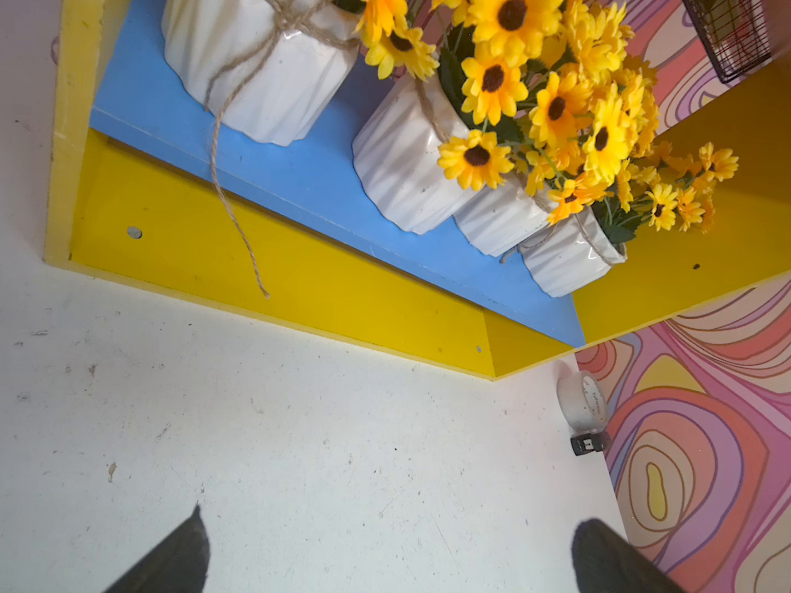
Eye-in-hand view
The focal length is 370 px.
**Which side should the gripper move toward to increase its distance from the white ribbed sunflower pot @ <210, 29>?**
right

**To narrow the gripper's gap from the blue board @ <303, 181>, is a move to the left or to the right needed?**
left

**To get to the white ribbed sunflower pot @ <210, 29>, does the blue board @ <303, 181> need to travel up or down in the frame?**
up

